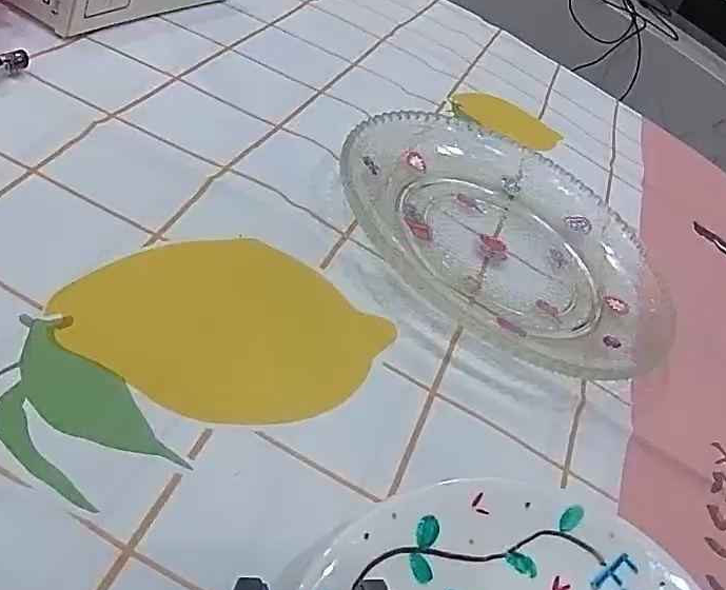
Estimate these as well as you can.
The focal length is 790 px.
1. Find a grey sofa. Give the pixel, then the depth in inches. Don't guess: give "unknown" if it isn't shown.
unknown
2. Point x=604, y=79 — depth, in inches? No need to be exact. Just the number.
55
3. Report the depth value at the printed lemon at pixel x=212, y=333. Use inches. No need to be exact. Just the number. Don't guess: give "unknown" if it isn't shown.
8
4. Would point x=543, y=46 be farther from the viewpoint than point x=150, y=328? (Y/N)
Y
